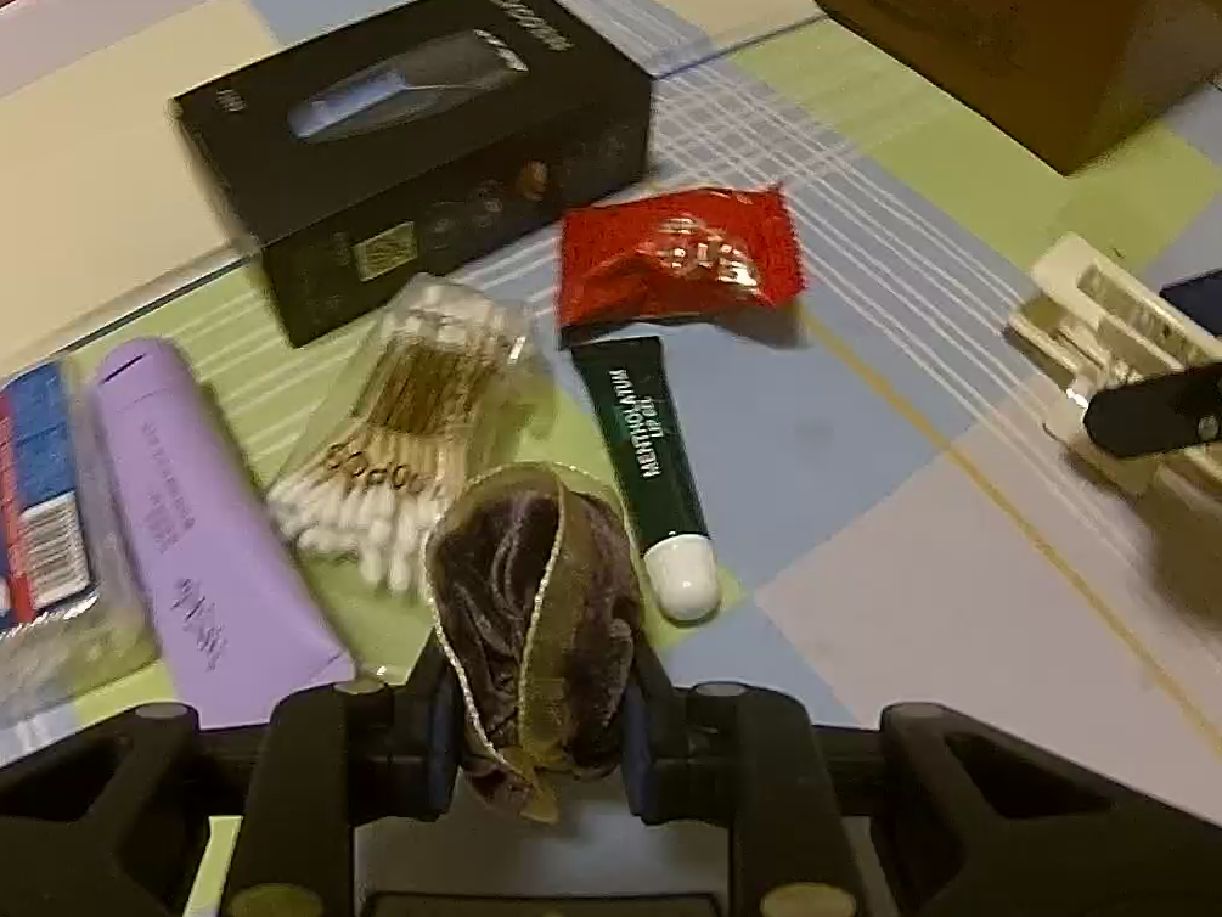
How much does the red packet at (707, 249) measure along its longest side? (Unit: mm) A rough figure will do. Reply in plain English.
Roughly 65 millimeters at its longest.
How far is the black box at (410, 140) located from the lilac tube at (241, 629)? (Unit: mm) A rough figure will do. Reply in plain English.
approx 135 millimeters
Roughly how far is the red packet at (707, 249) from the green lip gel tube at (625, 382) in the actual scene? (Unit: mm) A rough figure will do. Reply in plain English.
Estimated: 41 millimeters.
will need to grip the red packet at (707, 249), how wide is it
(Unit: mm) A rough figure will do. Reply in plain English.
Around 34 millimeters, I'd say.
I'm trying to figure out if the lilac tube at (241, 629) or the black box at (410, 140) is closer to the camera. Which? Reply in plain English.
The lilac tube is nearer.
